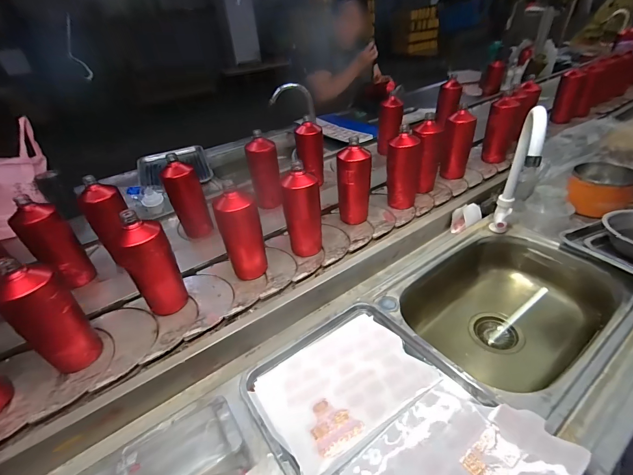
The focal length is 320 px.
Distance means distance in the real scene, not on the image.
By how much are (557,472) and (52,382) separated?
747 mm

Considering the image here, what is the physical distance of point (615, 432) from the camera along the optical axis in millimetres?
427

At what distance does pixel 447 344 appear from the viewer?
0.765 metres

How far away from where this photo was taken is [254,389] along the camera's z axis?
1.681 feet

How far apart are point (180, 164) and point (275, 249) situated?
1.002 feet

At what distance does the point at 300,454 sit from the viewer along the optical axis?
430mm

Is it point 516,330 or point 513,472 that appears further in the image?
point 516,330

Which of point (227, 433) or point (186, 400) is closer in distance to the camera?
point (227, 433)

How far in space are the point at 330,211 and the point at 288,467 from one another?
622 millimetres

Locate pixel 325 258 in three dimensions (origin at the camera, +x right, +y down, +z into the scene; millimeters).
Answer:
(20, 47, 735)

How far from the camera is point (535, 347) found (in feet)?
2.261

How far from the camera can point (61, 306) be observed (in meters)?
0.514

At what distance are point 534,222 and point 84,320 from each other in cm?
99.2

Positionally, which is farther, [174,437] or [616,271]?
[616,271]

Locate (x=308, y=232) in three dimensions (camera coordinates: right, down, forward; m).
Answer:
(-0.017, -0.011, 0.725)

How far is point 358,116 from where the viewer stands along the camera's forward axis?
1.697 m

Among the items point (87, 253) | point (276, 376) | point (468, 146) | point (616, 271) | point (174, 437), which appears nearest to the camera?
point (174, 437)

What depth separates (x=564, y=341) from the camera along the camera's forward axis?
67.0 centimetres

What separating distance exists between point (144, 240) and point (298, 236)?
31.4 centimetres

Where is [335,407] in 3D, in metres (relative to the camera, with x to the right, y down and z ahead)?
(0.029, 0.254, 0.481)

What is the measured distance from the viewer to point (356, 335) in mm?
579

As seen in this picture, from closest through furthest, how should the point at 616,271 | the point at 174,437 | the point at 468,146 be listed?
the point at 174,437 → the point at 616,271 → the point at 468,146

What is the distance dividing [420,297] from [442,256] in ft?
0.365
